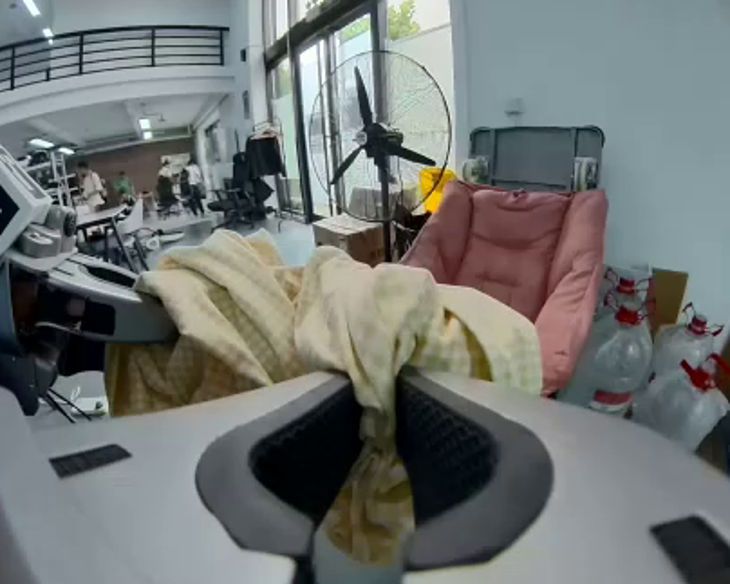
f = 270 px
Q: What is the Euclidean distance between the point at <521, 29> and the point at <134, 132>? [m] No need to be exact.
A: around 6.50 meters
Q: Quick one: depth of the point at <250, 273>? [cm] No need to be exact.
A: around 16 centimeters
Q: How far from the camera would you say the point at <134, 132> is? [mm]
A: around 3912 millimeters
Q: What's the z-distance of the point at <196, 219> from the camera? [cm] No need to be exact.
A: around 414 centimeters
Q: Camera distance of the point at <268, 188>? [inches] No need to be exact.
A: around 153 inches
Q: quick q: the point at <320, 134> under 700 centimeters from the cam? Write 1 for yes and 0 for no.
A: 1
